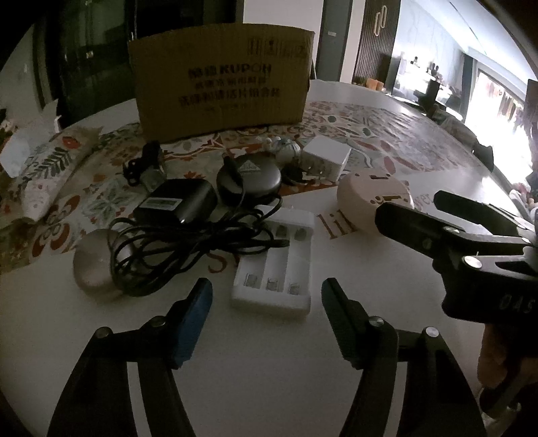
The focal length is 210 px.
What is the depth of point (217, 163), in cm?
20.8
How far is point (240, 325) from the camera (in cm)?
11.2
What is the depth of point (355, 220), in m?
0.15
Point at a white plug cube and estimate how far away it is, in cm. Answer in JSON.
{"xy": [325, 158], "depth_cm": 18.6}
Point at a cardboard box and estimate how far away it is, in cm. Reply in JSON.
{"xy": [218, 81], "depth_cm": 18.7}
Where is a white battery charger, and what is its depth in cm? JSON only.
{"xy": [275, 265], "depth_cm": 12.9}
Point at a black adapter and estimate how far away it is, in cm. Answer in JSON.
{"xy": [178, 201], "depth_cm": 12.2}
